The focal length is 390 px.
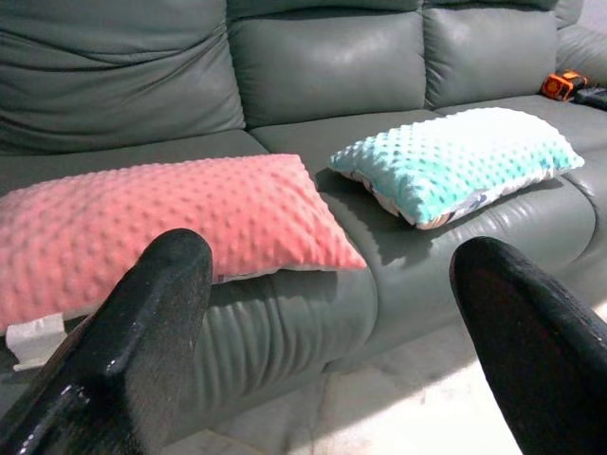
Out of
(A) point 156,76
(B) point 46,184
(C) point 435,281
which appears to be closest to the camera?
(B) point 46,184

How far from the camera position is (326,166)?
0.756 m

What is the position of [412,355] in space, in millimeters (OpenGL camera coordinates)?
(258, -314, -943)

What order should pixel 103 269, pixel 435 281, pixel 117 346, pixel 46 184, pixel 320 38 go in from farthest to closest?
pixel 320 38
pixel 435 281
pixel 46 184
pixel 103 269
pixel 117 346

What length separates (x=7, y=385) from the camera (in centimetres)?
37.7

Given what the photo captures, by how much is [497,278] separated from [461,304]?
18 millimetres

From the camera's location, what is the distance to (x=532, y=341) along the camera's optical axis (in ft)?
0.227

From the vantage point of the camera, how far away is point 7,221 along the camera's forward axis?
0.409 m

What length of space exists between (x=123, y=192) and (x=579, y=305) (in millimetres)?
461

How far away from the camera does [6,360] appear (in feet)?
1.245

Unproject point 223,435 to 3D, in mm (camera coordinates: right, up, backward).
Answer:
(-169, -421, -778)

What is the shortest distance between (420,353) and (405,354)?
4.1cm

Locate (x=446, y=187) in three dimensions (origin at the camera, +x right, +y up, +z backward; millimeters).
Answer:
(211, 62, -581)

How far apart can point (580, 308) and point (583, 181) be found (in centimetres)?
92.0

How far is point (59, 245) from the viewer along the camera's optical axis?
15.31 inches

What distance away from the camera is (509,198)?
2.327ft

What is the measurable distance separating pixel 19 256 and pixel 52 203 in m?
0.076

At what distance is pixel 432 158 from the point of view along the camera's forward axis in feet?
2.006

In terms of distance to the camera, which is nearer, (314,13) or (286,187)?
(286,187)

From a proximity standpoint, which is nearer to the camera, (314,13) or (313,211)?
(313,211)

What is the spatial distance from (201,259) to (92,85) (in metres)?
0.753

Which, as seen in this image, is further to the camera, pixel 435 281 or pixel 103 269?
pixel 435 281

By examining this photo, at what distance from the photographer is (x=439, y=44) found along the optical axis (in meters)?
1.044
